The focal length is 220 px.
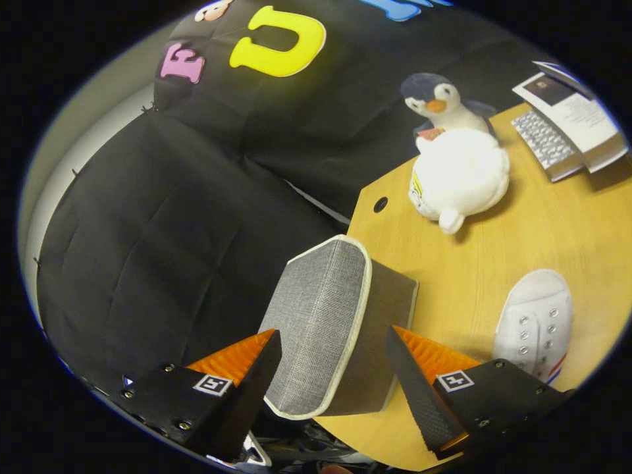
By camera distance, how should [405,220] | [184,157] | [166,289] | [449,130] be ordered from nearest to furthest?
1. [449,130]
2. [405,220]
3. [166,289]
4. [184,157]

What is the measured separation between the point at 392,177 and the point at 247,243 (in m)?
0.673

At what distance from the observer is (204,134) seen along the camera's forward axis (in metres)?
0.919

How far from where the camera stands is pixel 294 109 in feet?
2.005

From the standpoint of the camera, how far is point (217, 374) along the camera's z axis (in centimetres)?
7.8

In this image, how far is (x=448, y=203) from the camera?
27.0 cm

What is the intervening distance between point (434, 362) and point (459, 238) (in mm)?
289

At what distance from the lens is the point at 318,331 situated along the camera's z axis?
208 mm

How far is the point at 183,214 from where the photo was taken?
0.863m

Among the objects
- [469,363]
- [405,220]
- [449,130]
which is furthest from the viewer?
[405,220]

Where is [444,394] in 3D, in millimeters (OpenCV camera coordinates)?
(49, 72, 51)

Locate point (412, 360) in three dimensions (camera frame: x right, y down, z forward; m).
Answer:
(0.050, 0.076, 0.089)

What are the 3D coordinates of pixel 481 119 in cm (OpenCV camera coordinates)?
(28.3, -24.7, 23.8)

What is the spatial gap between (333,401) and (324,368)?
63 millimetres

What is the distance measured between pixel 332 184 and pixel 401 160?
359mm

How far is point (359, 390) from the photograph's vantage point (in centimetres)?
20.1

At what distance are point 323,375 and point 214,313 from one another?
30.99 inches

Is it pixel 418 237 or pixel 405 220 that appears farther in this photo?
pixel 405 220

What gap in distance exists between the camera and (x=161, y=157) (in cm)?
86.8

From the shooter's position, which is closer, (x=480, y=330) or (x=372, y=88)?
(x=480, y=330)

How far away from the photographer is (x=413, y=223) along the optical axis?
43.8 centimetres

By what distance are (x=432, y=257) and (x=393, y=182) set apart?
38.4 centimetres

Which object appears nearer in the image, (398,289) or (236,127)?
(398,289)
